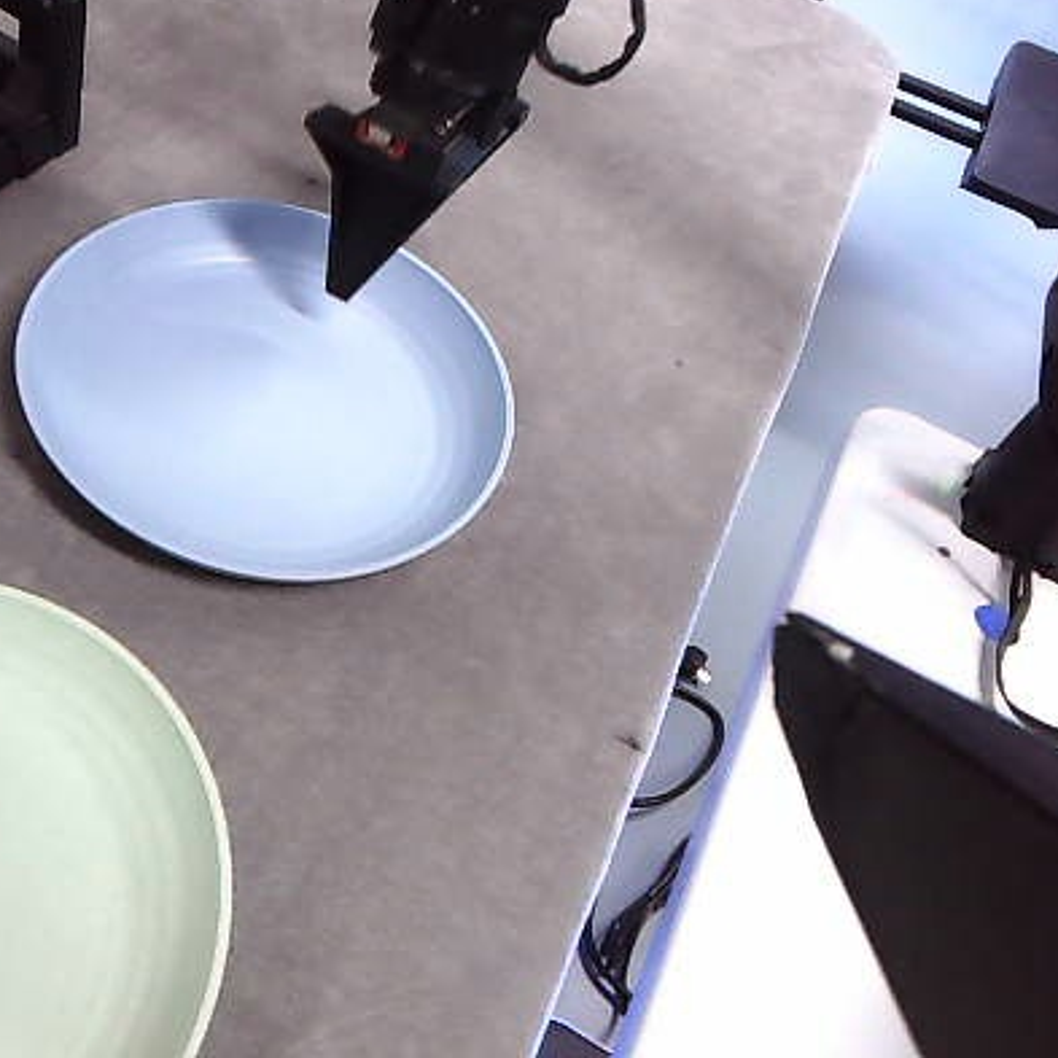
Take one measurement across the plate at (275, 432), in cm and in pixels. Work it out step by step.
True size ≈ 19.9 cm
Edges: (36, 290), (488, 493)
Size in pixels = sqrt((488 - 36)^2 + (493 - 290)^2) = 495 px
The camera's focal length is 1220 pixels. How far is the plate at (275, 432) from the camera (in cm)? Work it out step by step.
Distance = focal length * true size / size in pixels = 1220 * 19.9 / 495 = 49.0 cm
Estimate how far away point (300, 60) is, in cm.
67.0
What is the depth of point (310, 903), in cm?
37.9
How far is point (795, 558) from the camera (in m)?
0.531
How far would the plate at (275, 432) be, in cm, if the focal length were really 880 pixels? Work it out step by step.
Distance = focal length * true size / size in pixels = 880 * 19.9 / 495 = 35.4 cm
